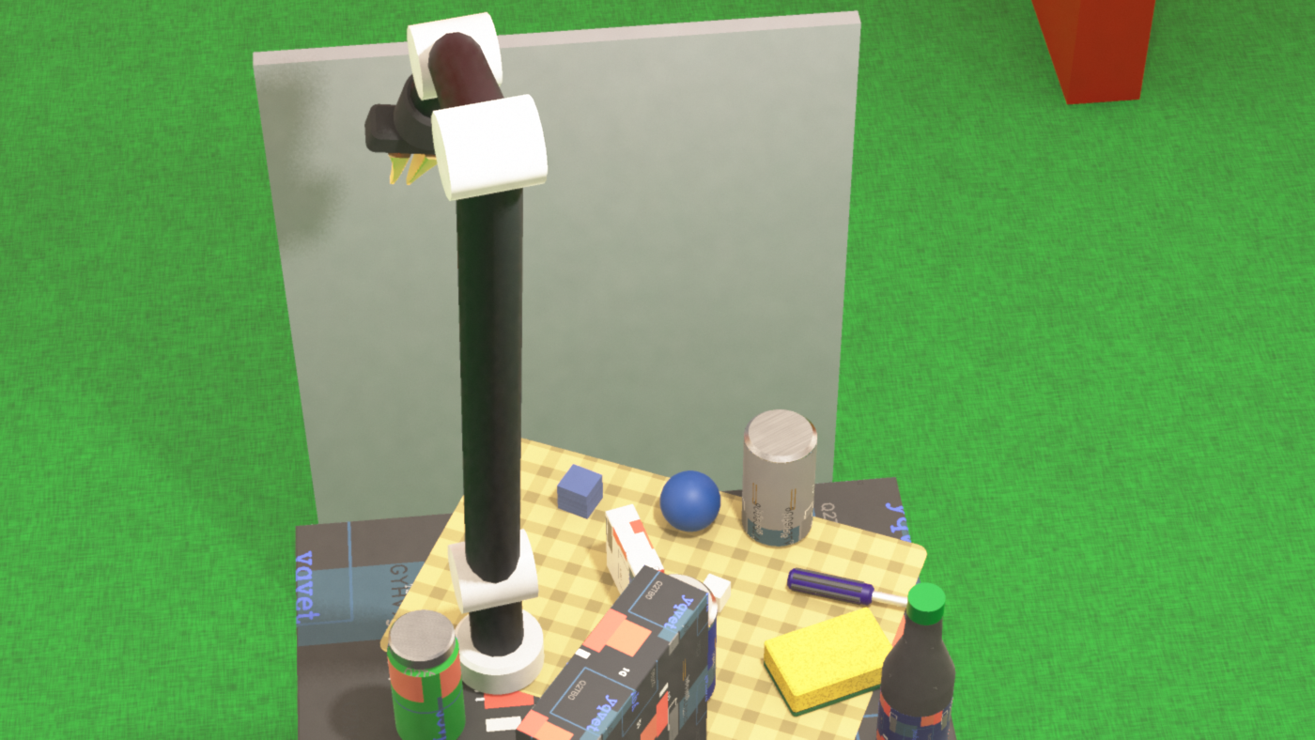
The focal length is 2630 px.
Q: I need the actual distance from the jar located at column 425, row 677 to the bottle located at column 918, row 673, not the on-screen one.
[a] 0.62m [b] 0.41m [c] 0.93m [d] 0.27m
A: b
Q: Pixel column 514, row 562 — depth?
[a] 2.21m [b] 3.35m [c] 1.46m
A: a
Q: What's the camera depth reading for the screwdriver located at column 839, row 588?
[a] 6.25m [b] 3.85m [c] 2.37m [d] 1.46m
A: c
